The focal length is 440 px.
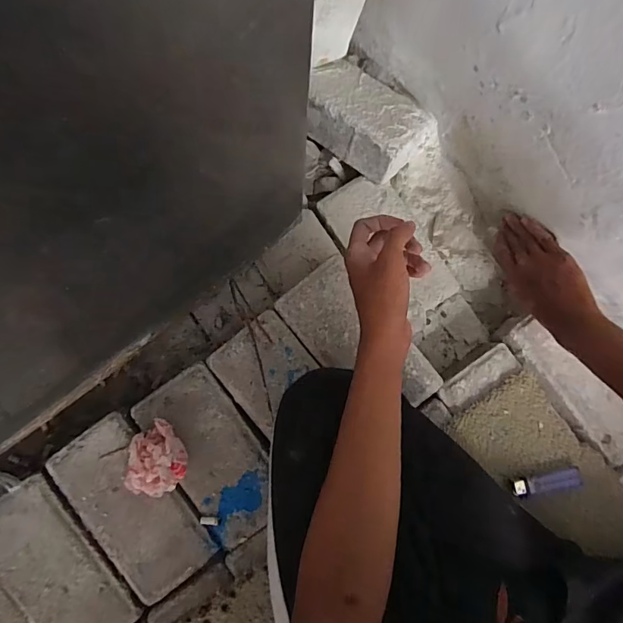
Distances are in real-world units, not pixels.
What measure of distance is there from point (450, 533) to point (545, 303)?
10.91 inches

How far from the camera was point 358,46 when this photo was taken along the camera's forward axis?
2.124 feet

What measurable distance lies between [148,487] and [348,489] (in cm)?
22.6

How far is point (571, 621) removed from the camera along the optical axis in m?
0.420

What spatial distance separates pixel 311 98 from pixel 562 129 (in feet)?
0.995

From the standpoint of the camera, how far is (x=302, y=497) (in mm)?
427

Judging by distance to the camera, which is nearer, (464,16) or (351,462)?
(351,462)

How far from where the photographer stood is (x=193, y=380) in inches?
20.39

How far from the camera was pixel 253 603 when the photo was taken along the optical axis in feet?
1.641

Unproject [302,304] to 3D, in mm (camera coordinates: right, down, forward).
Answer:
(-12, -8, 531)

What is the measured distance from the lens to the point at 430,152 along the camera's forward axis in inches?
24.90

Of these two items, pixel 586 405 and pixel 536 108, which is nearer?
pixel 536 108

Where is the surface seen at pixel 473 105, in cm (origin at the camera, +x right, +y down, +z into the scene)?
(19.2, -24.4, 53.1)

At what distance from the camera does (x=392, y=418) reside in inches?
15.26

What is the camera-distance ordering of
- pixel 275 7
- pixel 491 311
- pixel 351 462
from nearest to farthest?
pixel 351 462
pixel 275 7
pixel 491 311

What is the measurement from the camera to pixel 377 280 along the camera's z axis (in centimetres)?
37.8

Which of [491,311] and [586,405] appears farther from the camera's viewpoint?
[491,311]

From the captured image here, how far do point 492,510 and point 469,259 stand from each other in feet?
1.078

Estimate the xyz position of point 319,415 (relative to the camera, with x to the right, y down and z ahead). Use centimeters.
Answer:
(0.8, 10.5, 43.9)

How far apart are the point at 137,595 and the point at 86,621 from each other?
0.065 meters

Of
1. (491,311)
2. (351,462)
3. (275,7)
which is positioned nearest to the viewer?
(351,462)

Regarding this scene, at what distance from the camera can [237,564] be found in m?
0.511

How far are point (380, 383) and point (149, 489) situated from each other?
281 mm
